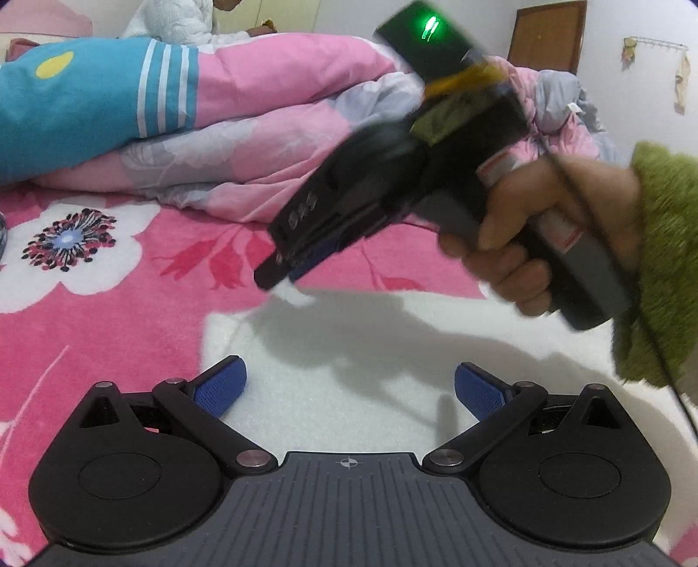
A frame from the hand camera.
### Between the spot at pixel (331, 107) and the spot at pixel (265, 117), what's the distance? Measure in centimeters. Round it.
10 cm

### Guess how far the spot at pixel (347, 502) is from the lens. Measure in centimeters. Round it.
5 cm

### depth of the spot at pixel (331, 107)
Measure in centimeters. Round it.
41 cm

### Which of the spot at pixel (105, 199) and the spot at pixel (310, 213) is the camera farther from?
the spot at pixel (105, 199)

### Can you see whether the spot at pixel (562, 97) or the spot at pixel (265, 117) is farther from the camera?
the spot at pixel (562, 97)

